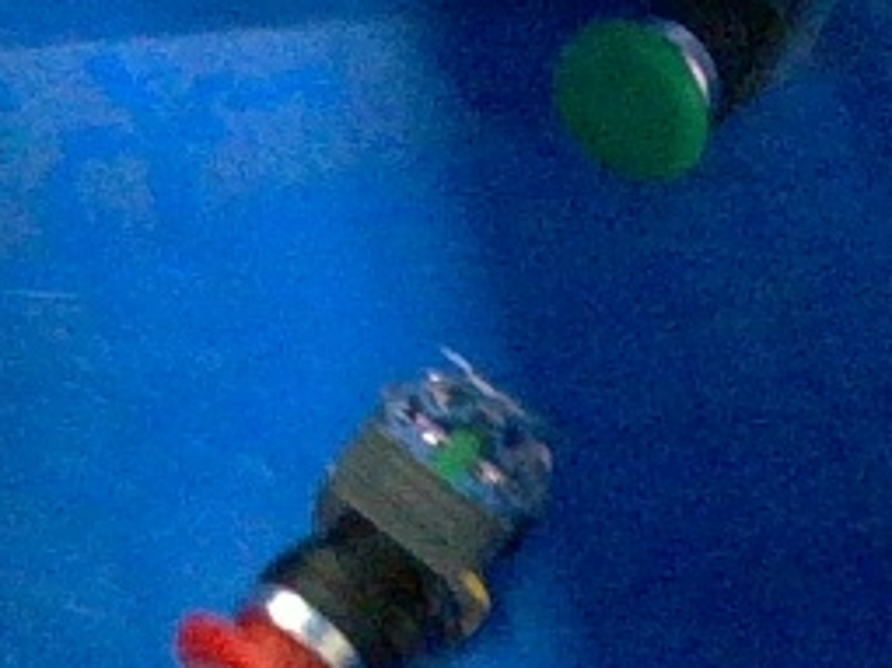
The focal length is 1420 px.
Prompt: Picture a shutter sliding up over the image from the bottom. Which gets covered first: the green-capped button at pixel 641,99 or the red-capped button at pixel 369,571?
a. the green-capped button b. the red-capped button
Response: b. the red-capped button

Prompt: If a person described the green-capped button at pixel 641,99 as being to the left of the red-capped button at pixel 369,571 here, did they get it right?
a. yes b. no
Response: b. no

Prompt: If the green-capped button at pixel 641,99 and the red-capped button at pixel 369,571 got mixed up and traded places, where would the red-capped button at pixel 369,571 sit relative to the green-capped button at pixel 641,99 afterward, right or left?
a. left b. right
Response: b. right

